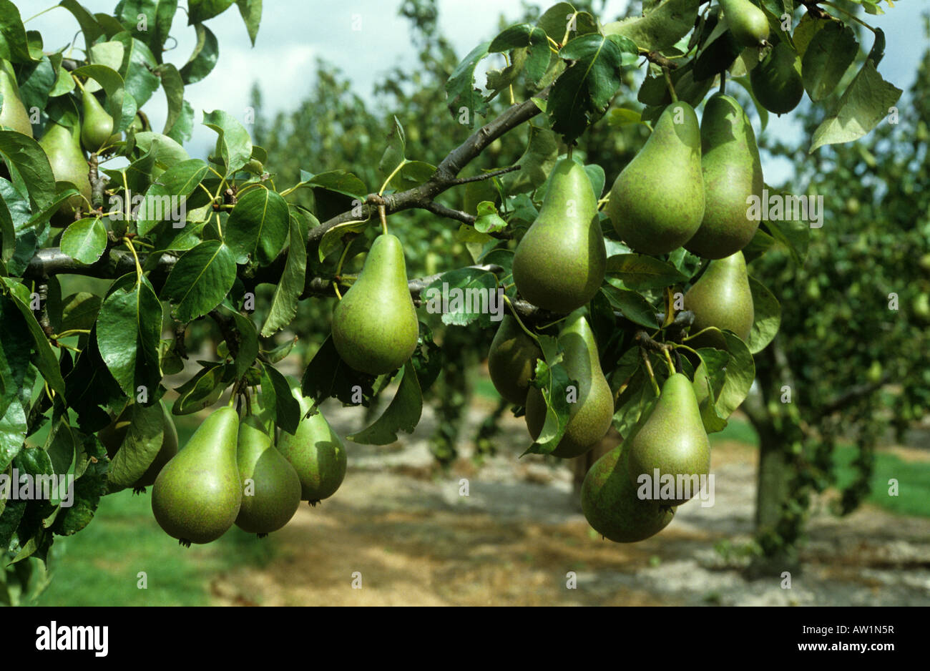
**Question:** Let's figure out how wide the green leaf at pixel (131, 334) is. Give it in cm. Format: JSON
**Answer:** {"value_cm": 3.8}

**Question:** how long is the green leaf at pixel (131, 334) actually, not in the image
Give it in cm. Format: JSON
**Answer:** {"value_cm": 7.4}

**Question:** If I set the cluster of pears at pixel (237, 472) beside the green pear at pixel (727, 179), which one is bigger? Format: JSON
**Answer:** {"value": "cluster of pears"}

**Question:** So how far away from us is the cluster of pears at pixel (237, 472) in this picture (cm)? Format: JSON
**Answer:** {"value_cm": 74.7}

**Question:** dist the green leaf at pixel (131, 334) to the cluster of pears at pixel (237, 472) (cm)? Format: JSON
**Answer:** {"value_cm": 11.4}

